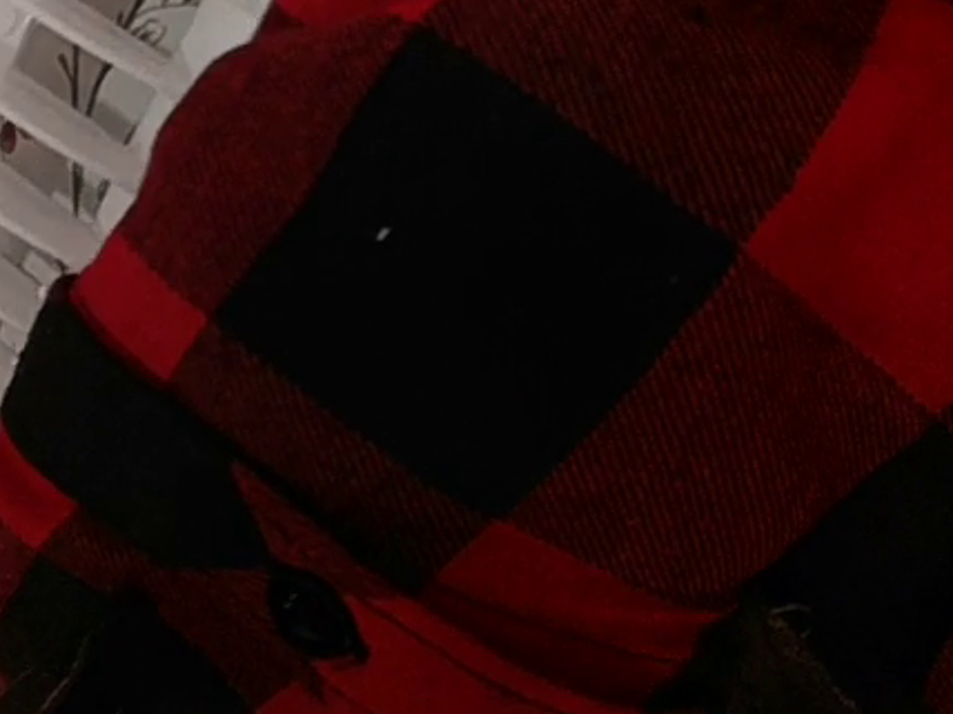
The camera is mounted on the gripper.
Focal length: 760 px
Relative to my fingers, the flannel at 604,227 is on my right.
